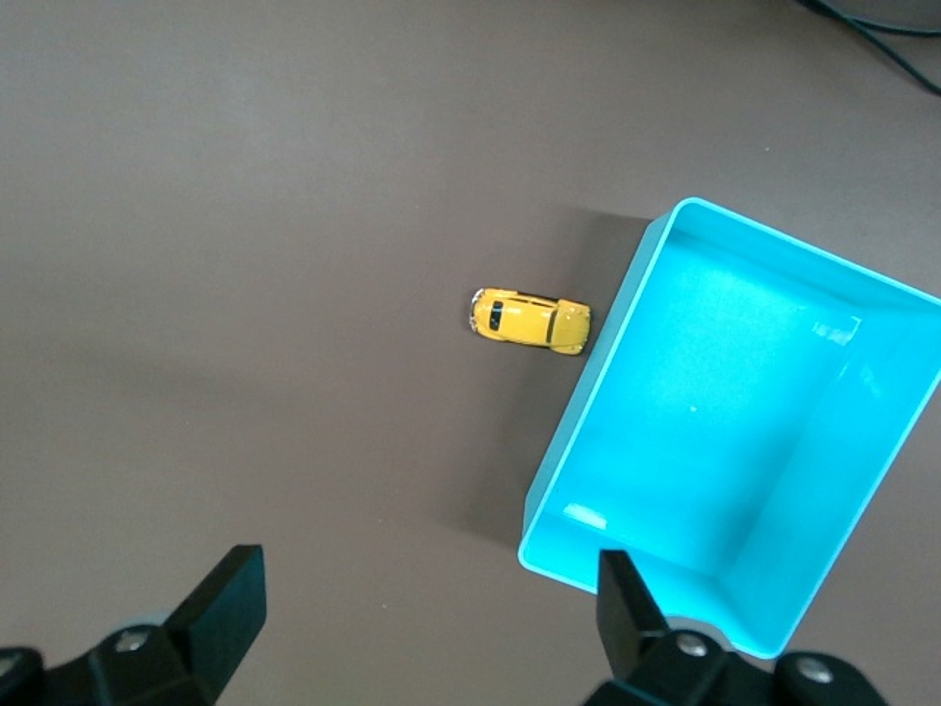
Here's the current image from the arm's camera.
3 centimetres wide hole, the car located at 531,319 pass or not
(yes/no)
no
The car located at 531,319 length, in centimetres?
11.0 centimetres
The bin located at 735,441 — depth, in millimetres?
550 millimetres
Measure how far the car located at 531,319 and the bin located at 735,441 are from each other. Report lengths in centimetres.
23.8 centimetres
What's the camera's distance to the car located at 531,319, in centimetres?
50.5 centimetres
